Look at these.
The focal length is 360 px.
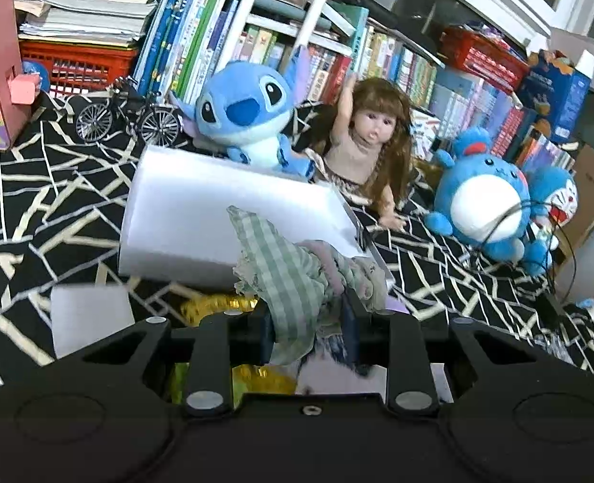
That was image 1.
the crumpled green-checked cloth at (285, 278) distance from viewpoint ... 5.5 in
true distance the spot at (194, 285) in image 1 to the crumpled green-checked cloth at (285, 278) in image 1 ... 8.2 in
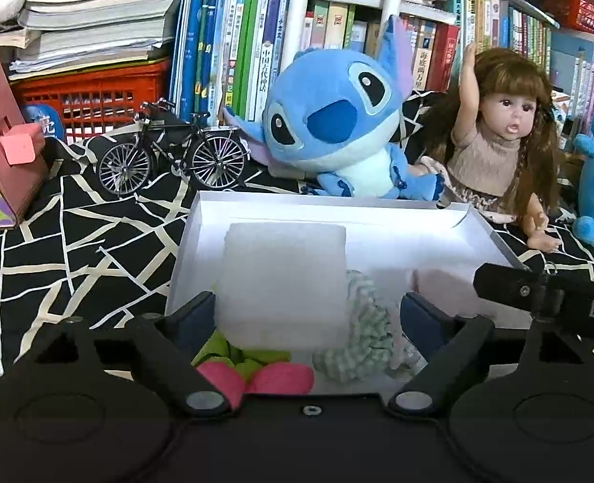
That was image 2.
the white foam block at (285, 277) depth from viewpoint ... 6.0 in
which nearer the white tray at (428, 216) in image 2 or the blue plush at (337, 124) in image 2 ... the blue plush
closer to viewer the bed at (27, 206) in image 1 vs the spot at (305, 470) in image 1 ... the spot at (305, 470) in image 1
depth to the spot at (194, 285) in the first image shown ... 12.7 in
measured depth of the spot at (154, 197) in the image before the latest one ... 16.0 in
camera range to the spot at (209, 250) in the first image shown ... 14.6 in
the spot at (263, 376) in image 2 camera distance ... 6.7 in
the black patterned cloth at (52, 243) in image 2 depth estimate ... 10.9 in
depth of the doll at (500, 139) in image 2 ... 13.8 in
